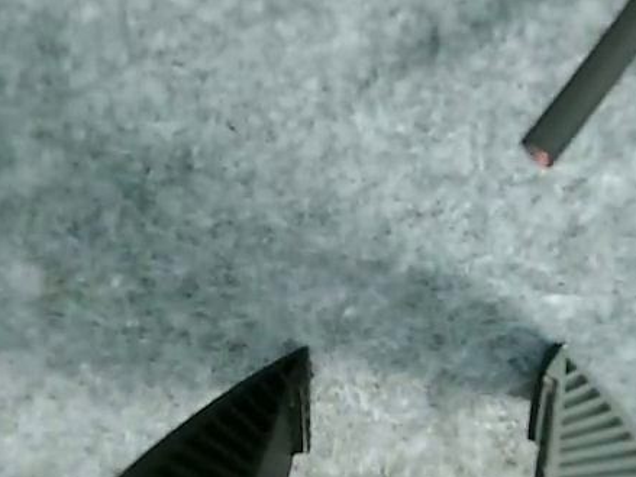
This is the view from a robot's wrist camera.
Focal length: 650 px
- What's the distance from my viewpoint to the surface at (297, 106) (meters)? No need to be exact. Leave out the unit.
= 0.10
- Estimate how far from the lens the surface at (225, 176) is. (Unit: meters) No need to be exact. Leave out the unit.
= 0.10
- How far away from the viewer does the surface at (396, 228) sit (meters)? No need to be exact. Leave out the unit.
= 0.11
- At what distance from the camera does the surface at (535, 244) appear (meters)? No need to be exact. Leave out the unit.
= 0.11
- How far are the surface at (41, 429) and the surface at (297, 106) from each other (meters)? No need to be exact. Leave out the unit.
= 0.08
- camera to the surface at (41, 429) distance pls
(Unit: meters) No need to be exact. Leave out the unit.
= 0.12
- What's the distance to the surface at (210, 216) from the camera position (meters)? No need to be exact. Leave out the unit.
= 0.11
